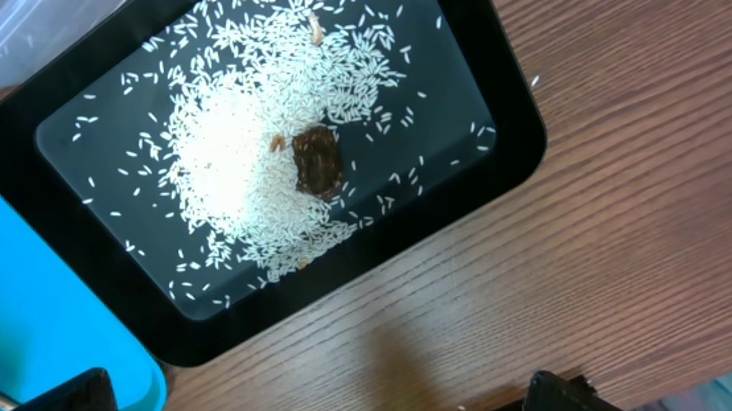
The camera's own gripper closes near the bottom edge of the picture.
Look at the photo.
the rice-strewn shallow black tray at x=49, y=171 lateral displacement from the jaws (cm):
16.8 to the left
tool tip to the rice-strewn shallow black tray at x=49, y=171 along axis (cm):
18.5
